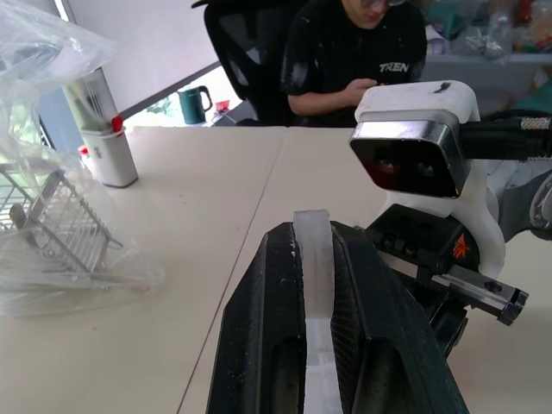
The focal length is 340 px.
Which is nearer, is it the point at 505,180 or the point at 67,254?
the point at 505,180

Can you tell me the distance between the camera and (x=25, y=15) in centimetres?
27.0

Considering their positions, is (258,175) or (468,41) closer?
(258,175)

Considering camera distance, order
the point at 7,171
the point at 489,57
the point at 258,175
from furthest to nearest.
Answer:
the point at 489,57 → the point at 258,175 → the point at 7,171

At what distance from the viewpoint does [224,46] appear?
1.10 metres

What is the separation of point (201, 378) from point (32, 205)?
20.9 cm

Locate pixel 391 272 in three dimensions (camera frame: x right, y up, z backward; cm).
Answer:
(2.5, -1.4, -7.3)

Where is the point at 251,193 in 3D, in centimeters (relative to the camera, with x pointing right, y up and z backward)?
(-3.9, 2.4, -53.6)

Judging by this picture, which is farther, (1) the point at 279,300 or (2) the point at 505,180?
(2) the point at 505,180

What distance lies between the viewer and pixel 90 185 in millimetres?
355

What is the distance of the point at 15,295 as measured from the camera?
366 mm

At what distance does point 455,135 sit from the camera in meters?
0.12

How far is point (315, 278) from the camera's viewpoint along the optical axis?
0.09 m

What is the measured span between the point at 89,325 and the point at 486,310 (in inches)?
14.07

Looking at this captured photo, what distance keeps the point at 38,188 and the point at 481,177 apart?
332mm

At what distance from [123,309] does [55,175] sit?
153 millimetres

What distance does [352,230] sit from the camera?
9.0 cm

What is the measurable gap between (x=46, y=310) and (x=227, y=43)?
99.4cm

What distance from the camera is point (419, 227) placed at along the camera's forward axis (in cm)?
15.9

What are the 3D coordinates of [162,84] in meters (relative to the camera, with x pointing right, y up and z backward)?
(-0.418, 0.459, -1.240)

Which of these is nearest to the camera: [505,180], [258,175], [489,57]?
[505,180]

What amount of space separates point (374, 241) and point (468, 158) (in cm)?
5.5

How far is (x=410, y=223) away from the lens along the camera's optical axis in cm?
16.3
